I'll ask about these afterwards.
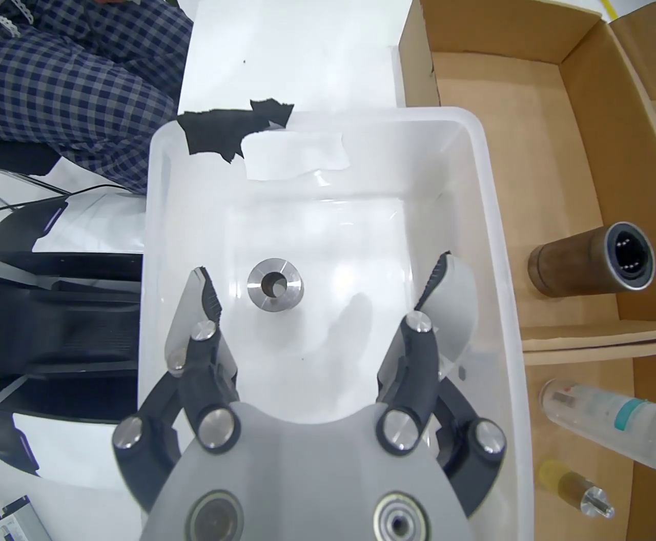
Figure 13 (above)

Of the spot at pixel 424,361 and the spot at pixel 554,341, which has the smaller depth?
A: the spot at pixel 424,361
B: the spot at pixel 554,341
A
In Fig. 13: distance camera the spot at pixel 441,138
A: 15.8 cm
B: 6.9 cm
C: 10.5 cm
A
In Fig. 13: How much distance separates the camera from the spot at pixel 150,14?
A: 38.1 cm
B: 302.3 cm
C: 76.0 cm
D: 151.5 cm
A
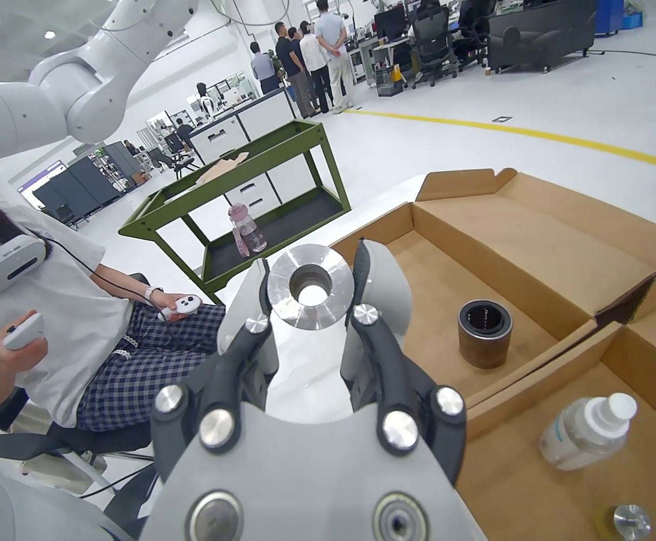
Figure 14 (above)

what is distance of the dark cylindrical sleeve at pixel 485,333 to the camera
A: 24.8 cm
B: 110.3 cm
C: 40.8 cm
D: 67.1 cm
A
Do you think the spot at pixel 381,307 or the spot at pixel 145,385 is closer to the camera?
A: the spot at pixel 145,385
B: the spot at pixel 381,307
B
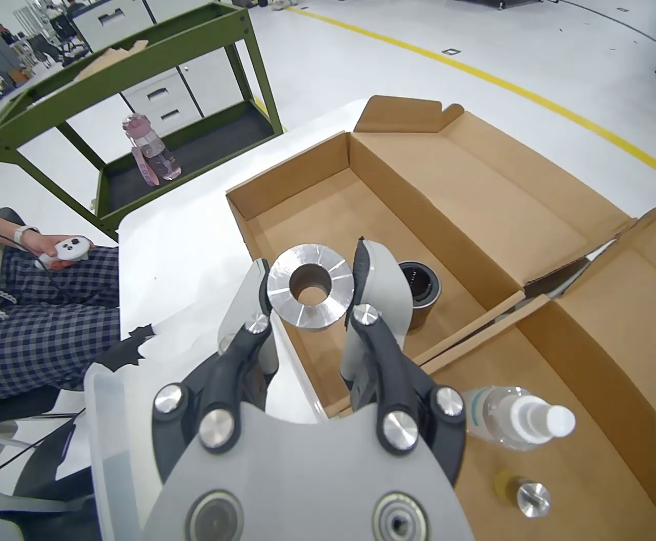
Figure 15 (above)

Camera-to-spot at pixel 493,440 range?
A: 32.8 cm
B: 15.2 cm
B
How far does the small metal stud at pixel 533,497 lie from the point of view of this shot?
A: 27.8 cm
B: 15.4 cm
B
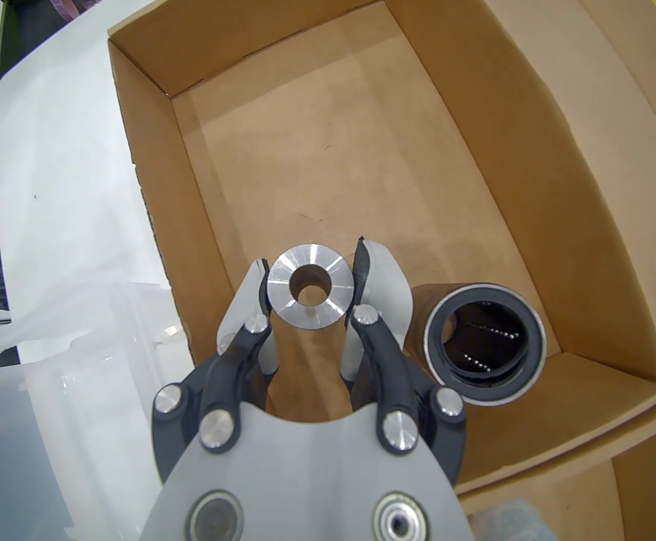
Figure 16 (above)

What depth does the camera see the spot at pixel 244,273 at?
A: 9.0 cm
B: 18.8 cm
B
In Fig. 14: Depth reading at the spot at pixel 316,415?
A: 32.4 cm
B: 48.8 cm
A
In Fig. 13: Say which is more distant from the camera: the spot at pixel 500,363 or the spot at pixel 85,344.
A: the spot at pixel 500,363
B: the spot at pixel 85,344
B
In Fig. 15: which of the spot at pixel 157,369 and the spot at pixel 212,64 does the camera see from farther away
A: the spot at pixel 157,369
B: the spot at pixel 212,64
B
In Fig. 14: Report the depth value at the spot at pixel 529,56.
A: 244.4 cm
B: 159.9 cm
A
